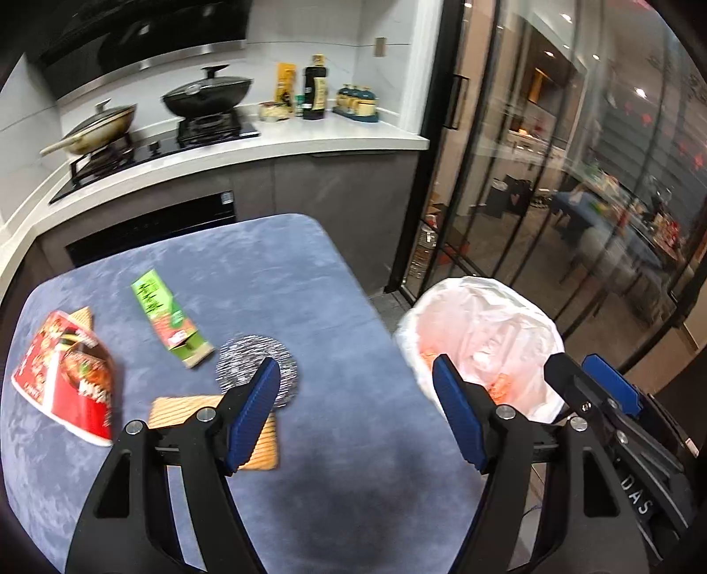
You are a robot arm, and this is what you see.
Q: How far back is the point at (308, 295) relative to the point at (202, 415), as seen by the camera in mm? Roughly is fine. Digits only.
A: 279
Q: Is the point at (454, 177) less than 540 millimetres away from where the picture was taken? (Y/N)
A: N.
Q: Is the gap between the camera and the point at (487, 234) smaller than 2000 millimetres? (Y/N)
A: Y.
